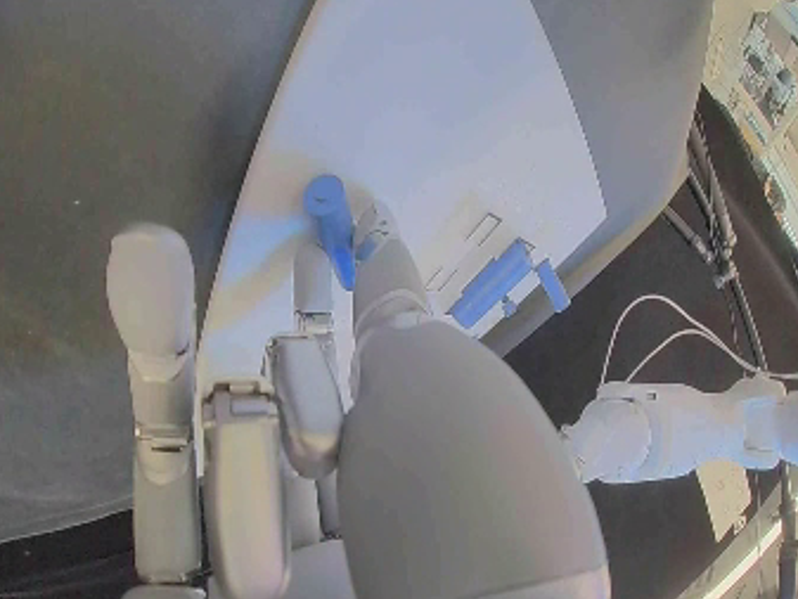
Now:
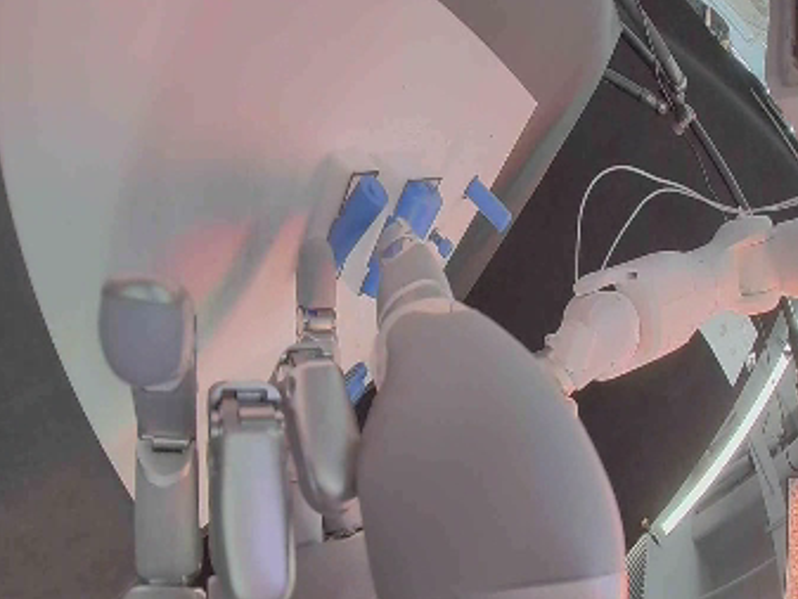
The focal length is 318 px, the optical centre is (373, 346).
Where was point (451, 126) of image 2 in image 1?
[547, 207]
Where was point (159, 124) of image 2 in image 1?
[407, 101]
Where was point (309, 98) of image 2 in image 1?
[484, 141]
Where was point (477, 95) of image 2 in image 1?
[572, 191]
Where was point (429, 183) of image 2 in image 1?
[527, 248]
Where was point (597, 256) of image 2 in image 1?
[624, 371]
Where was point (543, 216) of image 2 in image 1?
[581, 319]
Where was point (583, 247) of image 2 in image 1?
[613, 358]
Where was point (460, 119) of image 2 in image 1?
[555, 204]
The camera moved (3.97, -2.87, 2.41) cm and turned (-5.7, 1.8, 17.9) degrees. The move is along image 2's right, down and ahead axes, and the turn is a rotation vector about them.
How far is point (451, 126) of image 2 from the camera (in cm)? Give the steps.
Same point in image 1: (547, 207)
Lens distortion: too large to triangulate
Depth by eye ≈ 17.1 cm
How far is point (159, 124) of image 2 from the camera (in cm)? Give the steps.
Same point in image 1: (407, 101)
Lens distortion: too large to triangulate
Depth by eye ≈ 6.2 cm
